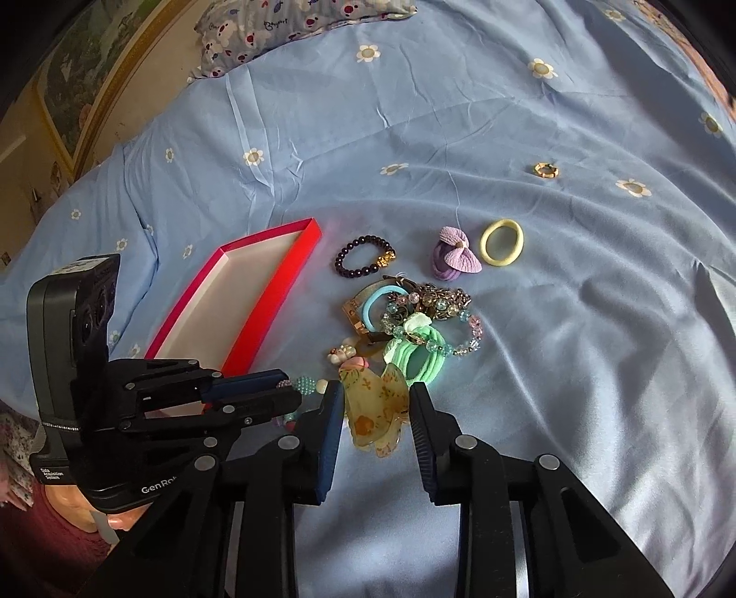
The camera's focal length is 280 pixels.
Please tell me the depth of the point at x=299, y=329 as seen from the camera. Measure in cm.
24.9 cm
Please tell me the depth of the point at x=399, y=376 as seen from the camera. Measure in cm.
12.1 cm
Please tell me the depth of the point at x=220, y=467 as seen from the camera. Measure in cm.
6.5 cm
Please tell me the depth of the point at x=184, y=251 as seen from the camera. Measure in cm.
64.4 cm
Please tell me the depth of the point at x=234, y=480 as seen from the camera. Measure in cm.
6.2 cm
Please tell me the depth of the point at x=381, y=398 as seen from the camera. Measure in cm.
11.7 cm
